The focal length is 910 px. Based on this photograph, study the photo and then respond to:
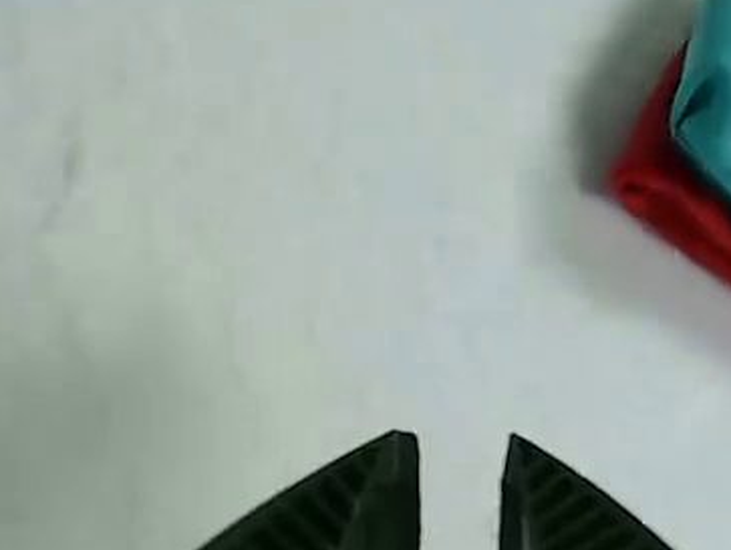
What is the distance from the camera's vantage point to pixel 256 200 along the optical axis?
25.1cm

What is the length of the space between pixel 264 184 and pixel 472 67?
0.262ft

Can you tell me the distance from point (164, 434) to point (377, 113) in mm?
112

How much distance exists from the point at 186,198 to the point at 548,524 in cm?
16.3

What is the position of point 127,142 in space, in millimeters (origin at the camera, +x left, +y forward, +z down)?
(62, 252, -35)

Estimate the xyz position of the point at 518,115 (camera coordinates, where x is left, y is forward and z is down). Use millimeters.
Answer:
(-47, 282, -49)

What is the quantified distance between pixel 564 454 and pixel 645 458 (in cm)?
2.4

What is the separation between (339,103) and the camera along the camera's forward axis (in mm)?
271

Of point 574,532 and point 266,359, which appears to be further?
point 266,359

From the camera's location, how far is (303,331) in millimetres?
236

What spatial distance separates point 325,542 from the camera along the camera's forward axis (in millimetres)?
108

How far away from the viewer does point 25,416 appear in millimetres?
216

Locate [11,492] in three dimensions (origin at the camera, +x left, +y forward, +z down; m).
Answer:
(0.077, 0.208, 0.048)

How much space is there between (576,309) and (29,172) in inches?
5.86

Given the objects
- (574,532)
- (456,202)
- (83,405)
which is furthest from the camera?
(456,202)

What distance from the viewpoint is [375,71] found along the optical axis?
0.914 ft

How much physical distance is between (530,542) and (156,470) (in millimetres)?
129

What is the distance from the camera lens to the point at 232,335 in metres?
0.233

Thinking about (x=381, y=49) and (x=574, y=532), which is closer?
(x=574, y=532)

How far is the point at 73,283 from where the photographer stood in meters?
0.232

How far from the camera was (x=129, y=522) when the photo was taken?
20.9 centimetres

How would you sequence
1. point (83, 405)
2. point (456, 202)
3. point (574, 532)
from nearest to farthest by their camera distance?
point (574, 532), point (83, 405), point (456, 202)

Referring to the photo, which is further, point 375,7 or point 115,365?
point 375,7
